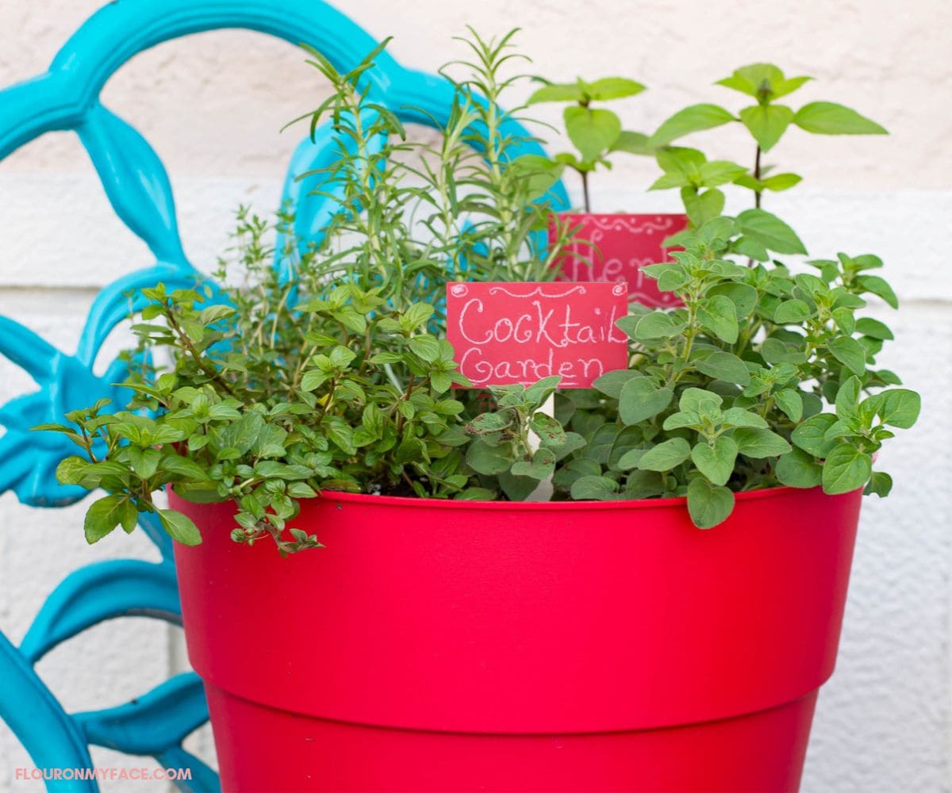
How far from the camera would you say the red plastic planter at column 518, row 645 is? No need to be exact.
70 centimetres.

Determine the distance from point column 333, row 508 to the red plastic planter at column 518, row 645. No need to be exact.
11 centimetres.

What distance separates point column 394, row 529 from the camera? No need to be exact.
70 centimetres.

